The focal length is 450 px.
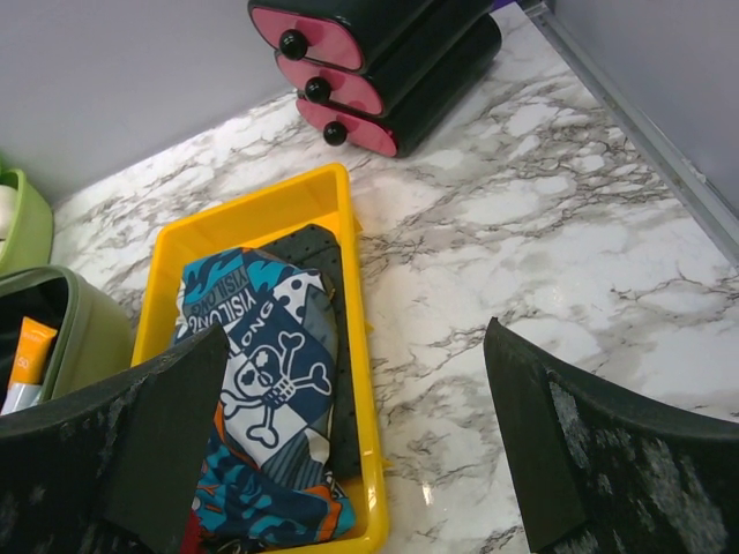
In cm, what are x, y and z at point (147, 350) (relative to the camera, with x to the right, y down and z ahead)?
(-23.4, 7.3, 46.7)

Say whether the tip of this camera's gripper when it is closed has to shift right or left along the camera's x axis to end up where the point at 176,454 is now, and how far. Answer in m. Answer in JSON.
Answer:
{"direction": "left", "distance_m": 0.042}

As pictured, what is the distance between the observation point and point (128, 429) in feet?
0.295

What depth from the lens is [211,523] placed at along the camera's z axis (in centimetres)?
32.1

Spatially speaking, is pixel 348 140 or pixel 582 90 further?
pixel 348 140

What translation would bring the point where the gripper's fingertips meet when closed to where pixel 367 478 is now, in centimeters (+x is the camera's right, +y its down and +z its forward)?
(0.3, 11.9, 16.6)

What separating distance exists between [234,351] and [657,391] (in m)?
0.338

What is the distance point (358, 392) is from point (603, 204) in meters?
0.288

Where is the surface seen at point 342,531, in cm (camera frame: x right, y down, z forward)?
(-2.1, 17.7, 31.5)

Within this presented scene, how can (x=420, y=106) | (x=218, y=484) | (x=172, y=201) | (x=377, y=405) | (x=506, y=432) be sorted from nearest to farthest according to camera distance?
(x=506, y=432) < (x=218, y=484) < (x=377, y=405) < (x=420, y=106) < (x=172, y=201)

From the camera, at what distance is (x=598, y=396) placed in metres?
0.088

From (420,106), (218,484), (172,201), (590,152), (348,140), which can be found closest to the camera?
(218,484)

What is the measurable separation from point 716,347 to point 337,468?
0.302m

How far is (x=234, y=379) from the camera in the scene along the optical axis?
375 mm

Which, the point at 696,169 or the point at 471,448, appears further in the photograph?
the point at 696,169

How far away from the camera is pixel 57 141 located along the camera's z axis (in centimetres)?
72.4

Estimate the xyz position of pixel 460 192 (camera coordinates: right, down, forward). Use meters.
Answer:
(0.095, -0.095, 0.493)

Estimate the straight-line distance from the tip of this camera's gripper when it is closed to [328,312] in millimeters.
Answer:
257

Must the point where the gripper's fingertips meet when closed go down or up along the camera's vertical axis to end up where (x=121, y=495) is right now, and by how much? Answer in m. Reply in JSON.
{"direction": "down", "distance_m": 0.023}

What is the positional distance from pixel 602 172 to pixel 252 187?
1.422 ft

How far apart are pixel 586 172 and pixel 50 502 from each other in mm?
484

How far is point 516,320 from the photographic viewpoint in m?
0.399

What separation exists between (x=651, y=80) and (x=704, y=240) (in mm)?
186

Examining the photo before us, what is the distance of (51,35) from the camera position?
0.602 metres

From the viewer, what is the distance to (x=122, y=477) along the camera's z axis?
8.8 centimetres

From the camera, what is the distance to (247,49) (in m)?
0.666

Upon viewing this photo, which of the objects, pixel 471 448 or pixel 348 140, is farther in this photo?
pixel 348 140
